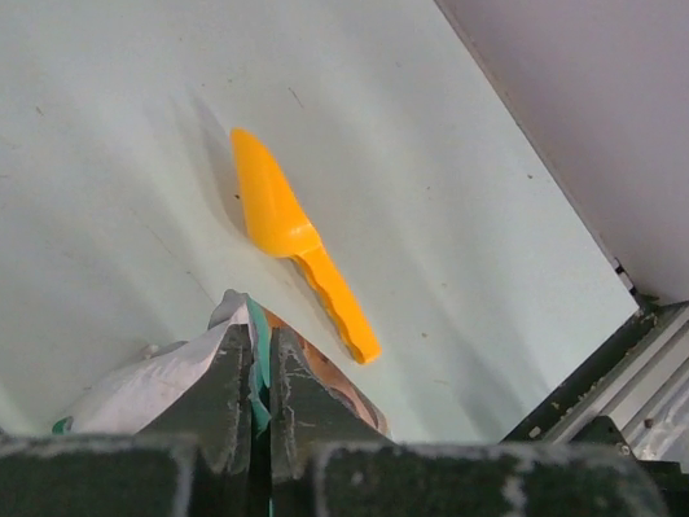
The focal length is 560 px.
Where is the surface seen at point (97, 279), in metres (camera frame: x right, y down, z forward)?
(-0.197, 0.016, 0.424)

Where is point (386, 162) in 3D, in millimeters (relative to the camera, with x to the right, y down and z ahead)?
(41, -98, 587)

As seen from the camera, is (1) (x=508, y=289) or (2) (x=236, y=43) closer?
(2) (x=236, y=43)

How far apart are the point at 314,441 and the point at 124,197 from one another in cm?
42.4

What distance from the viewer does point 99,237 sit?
43.4cm

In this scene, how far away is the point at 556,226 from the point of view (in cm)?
66.7

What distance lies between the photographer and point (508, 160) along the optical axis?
66.6 centimetres

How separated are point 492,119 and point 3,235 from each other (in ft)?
1.743

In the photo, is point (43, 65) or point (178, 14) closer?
point (43, 65)

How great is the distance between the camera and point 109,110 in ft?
1.541

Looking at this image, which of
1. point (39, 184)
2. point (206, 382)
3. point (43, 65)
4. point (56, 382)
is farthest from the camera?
point (43, 65)

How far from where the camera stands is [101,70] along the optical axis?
1.566ft

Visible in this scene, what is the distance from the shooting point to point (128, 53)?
1.621 ft

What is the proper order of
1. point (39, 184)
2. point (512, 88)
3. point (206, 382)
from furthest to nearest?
point (512, 88), point (39, 184), point (206, 382)

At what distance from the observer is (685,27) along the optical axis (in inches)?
23.41

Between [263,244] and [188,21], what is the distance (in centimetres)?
24.5

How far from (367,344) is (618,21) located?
44.5cm

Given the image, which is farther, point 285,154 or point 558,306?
point 558,306

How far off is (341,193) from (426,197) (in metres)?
0.099

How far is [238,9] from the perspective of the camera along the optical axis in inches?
22.19

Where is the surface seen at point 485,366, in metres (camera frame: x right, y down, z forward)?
(0.135, 0.106, 0.566)

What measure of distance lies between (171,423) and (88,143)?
43.6cm

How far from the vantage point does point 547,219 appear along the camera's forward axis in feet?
2.177
